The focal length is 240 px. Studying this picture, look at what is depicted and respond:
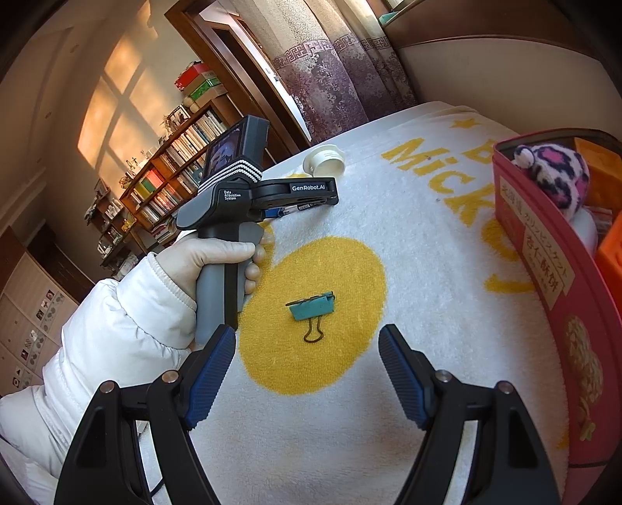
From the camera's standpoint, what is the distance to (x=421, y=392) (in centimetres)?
6.4

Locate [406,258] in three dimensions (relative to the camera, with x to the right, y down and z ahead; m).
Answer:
(0.077, -0.005, 0.170)

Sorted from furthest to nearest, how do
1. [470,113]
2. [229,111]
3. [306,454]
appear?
[229,111] > [470,113] > [306,454]

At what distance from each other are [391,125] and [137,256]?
11.184 ft

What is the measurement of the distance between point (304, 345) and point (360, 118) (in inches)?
31.06

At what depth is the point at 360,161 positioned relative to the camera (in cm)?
33.5

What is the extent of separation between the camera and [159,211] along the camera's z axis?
6.823ft

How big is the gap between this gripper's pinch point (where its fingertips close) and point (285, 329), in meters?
0.059

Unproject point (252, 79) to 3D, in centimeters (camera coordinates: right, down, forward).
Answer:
(-41.1, -146.9, 143.5)

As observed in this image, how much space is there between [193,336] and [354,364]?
14.9 centimetres

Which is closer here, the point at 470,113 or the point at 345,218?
the point at 345,218

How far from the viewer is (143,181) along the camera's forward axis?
6.031 feet

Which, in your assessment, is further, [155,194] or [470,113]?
[155,194]

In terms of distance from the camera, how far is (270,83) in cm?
214.4

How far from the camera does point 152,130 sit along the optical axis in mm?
1567

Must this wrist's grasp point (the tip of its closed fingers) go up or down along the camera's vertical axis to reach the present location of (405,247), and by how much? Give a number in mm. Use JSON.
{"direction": "up", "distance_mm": 50}

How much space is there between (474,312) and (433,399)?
78mm

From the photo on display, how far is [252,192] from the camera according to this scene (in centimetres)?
19.0

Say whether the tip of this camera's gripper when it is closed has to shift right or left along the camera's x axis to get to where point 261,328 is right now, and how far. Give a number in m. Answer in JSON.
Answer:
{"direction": "left", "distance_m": 0.038}

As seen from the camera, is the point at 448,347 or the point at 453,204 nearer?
the point at 448,347

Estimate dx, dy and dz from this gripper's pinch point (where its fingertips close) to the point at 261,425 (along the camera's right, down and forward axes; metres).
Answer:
(-0.029, 0.070, 0.001)

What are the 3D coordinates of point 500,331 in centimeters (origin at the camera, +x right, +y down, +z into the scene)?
(10.8, 3.7, 9.5)

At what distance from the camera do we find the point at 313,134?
86.3cm

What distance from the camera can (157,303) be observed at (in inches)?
6.65

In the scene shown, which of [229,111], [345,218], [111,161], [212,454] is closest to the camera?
[212,454]

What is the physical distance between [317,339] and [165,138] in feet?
7.170

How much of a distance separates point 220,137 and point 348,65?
69.9 centimetres
